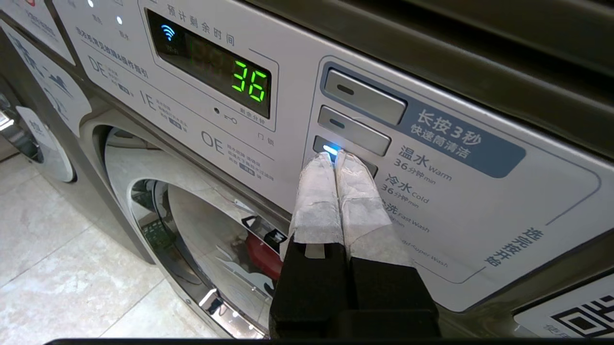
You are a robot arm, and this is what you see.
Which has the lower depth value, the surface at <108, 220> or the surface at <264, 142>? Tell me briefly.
Pretty sure it's the surface at <264, 142>.
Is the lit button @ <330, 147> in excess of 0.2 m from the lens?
No.
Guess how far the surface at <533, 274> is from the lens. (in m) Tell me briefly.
Around 0.113 m.
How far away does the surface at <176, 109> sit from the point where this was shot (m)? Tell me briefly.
Depth: 0.171 m.
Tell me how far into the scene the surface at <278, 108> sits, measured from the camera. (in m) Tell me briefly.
About 0.128 m from the camera.
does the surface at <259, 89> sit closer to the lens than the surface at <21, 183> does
Yes.
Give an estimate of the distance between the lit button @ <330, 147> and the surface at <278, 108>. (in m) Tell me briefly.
It's about 0.027 m.
